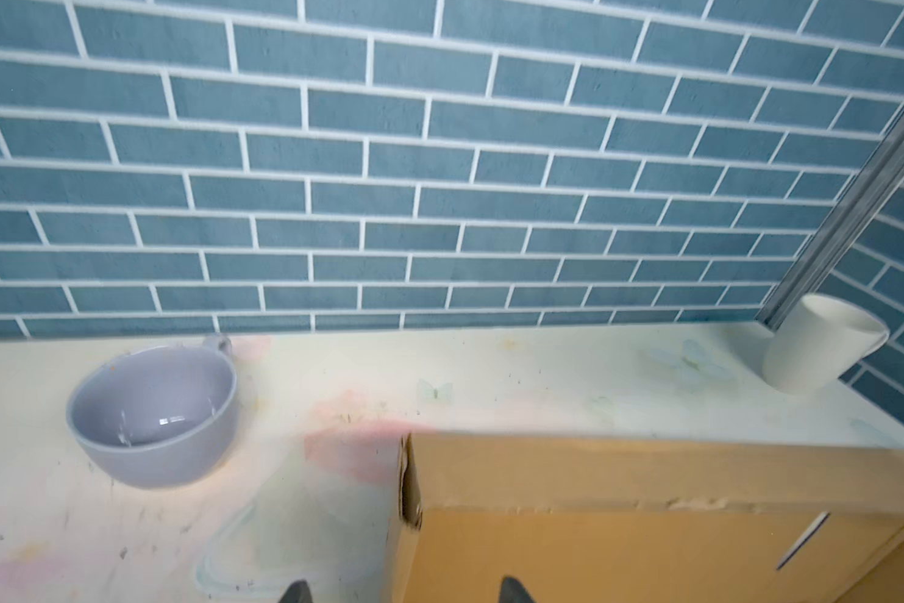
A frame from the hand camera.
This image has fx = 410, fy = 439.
Need to align with the box seen at (x=698, y=593): what's my horizontal and vertical correction in cm? Don't use digits. -> right by twenty-one centimetres / down by nineteen centimetres
How far in the gripper's pointing direction does the box seen at (x=698, y=593) lie beyond the fingertips in cm? Don't use digits. -> thirteen centimetres
